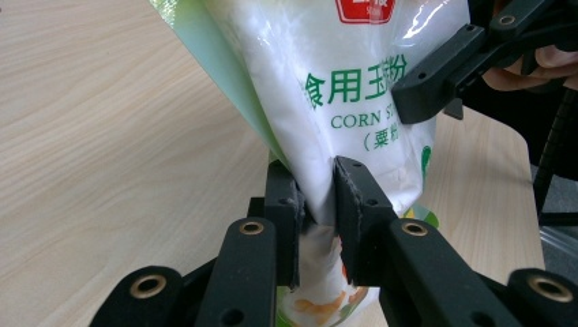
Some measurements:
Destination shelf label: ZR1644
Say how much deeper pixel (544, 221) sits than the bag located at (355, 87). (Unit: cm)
Around 104.5 cm.

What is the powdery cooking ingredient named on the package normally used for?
It is normally used to thicken sauces and soups or to coat food before frying.

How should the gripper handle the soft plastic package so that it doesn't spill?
Hold it firmly but gently, without squeezing hard enough to tear the plastic.

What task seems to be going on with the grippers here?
Gripping and handling a plastic package

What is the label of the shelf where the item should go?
ZR1644

